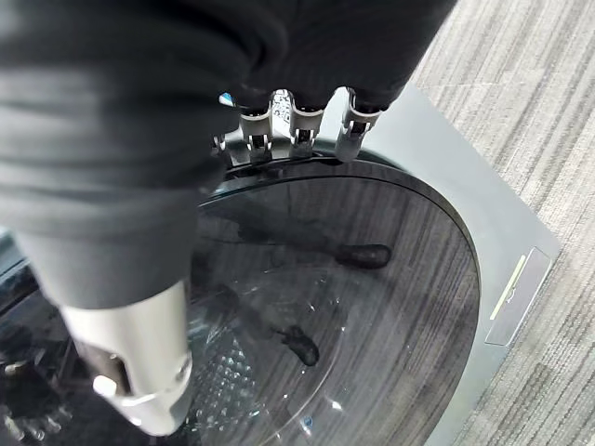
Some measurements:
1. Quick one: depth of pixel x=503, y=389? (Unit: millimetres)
I'd say 479 mm.
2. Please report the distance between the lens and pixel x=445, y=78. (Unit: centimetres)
Estimated at 69.6 cm.
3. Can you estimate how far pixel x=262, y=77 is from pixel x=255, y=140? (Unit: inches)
Best guess: 2.8 in.
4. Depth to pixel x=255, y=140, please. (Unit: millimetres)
Looks like 142 mm.
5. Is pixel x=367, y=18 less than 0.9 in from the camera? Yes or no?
No.
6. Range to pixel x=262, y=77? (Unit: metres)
It's 0.072 m away.
